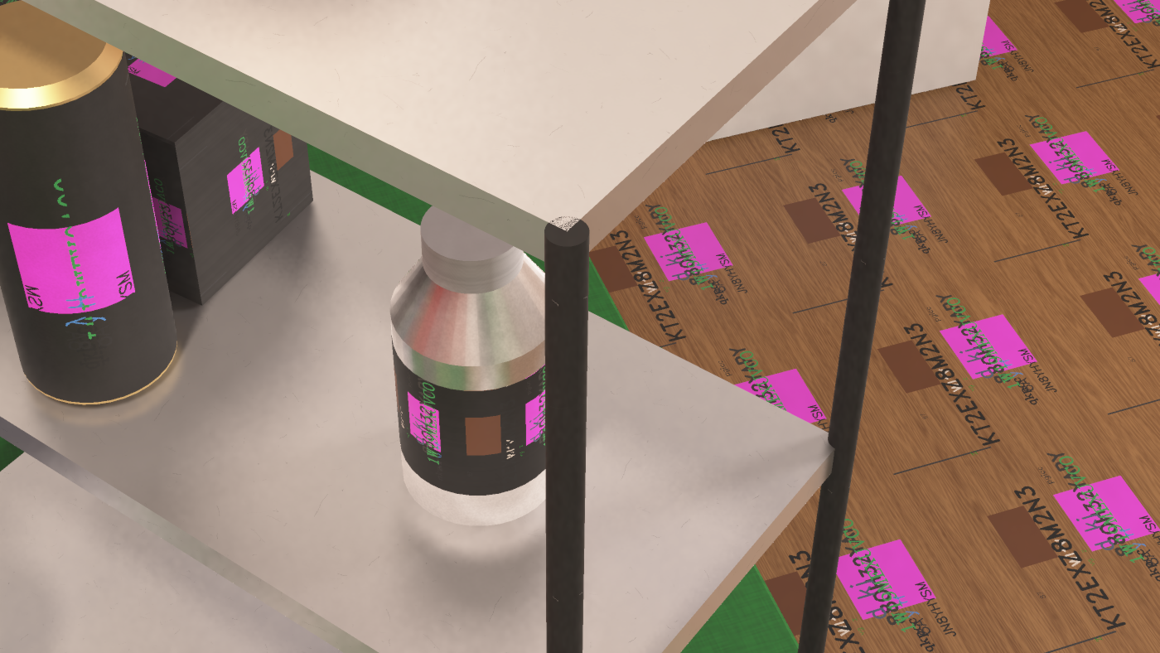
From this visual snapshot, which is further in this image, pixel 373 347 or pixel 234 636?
pixel 234 636

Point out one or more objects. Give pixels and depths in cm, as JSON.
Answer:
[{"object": "bottle", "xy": [471, 375], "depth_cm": 60.0}]

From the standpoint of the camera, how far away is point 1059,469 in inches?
72.64

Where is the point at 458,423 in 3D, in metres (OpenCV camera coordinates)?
(-0.037, 0.030, 0.615)

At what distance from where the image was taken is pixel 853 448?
2.213ft

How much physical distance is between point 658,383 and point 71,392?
19.7 cm

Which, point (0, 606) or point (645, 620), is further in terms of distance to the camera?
point (0, 606)

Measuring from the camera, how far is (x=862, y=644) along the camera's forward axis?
5.591 ft

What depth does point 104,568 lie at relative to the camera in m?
0.898

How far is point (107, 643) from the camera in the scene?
869 millimetres

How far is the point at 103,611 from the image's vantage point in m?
0.881

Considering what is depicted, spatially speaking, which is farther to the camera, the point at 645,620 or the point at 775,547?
the point at 775,547

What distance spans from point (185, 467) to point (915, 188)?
5.071 ft

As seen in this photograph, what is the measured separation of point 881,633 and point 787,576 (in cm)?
9.6

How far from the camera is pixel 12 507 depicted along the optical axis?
0.922 metres

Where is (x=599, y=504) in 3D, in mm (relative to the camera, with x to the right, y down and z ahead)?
(6, 57, 655)

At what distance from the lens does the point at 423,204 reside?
1092 mm

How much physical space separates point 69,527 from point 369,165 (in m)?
0.498
